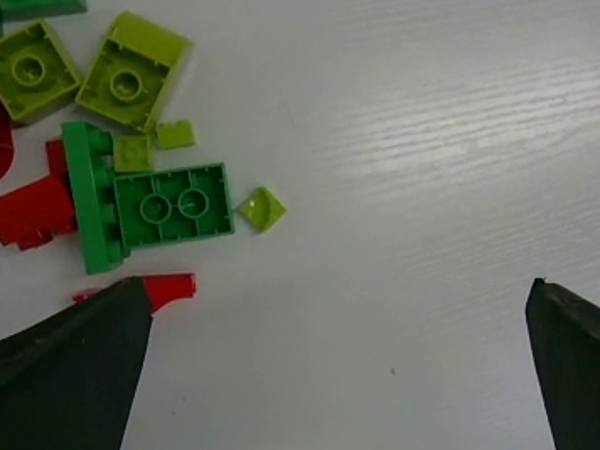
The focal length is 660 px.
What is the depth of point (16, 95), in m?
0.281
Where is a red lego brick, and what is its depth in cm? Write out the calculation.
Position in the image: (34, 213)
Edges: (20, 187), (45, 243)
Size in the image = sqrt((45 - 20)**2 + (243 - 187)**2) = 61 px
True size ~ 2.6 cm
Distance from the camera = focal length * true size / size in the image = 660 * 2.6 / 61 = 28.1 cm
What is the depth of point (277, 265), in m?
0.313
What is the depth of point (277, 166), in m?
0.312
